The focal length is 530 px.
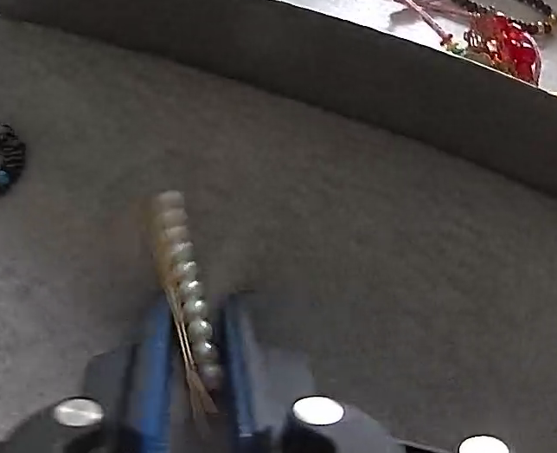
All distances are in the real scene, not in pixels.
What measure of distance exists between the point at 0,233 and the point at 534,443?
148mm

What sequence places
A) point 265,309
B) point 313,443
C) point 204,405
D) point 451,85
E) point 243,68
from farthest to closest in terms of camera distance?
1. point 243,68
2. point 451,85
3. point 265,309
4. point 204,405
5. point 313,443

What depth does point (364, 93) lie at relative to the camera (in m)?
0.164

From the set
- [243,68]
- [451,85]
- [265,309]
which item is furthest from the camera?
[243,68]

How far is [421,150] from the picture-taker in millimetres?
169

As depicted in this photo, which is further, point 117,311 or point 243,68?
point 243,68

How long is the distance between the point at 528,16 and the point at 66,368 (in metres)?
0.267

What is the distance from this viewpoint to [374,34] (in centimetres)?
14.6

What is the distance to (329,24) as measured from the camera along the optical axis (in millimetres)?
149

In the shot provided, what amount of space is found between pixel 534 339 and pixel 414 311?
1.42 inches

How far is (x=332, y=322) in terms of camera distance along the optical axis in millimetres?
128

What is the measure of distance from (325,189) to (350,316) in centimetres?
4.1

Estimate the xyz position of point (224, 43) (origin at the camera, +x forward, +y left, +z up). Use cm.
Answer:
(16.8, 1.7, 6.0)

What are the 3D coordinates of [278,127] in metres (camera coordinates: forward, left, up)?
(0.167, 0.000, 0.031)

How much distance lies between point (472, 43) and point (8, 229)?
7.39 inches

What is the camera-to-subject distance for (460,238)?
148 mm

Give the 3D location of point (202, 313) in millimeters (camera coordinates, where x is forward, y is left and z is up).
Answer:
(119, 17, -20)

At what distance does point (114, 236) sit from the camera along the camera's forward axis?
0.440ft

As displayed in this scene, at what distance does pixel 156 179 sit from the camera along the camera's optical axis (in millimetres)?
148

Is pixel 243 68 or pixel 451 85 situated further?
pixel 243 68

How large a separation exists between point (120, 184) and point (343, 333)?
0.073 metres

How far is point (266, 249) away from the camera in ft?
0.454

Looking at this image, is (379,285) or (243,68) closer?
(379,285)
